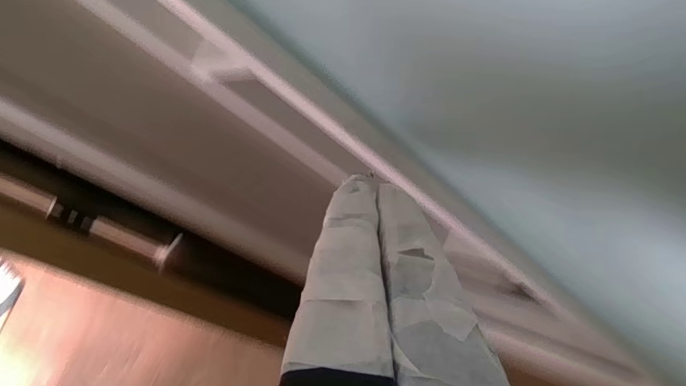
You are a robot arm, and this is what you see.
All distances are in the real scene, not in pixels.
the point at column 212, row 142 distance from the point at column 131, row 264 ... 189 mm.
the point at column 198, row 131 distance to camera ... 528 mm.
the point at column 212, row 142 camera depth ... 539 mm.
